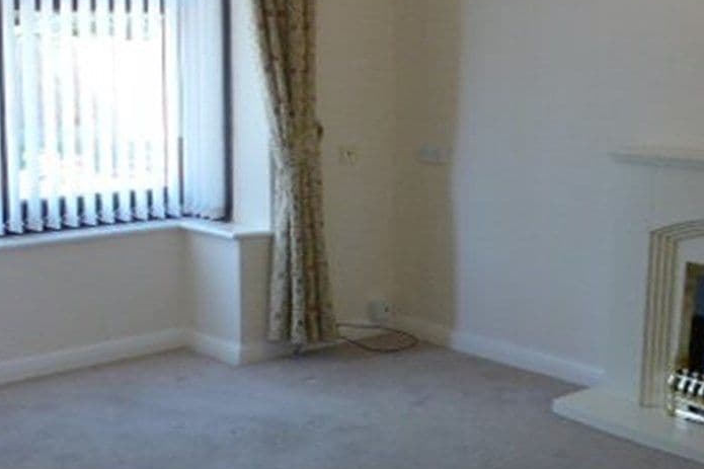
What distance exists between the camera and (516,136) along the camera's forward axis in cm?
548

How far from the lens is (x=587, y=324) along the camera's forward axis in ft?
17.3

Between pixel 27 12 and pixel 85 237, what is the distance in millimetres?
1116

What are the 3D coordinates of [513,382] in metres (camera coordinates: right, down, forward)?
(0.76, 0.70, 5.34)

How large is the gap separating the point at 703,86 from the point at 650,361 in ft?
3.89

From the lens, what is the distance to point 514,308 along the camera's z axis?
5608 mm

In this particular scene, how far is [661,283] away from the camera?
475 centimetres

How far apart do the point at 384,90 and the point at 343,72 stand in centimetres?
30

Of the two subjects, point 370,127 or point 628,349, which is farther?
point 370,127

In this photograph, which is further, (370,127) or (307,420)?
(370,127)

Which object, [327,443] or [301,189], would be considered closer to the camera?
[327,443]

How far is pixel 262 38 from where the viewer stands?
5.42 m

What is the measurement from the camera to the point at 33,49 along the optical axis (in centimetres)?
537

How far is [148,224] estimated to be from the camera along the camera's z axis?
229 inches

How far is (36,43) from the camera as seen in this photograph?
5381 millimetres

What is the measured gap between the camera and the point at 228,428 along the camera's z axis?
15.3 ft

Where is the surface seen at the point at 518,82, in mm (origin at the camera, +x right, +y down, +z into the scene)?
(811, -742, 5435)

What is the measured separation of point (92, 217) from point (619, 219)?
2.63 m

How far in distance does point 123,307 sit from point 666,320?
2.65 m

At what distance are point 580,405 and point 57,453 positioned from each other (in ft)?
7.11

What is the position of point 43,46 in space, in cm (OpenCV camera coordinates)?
(-150, -91, 540)
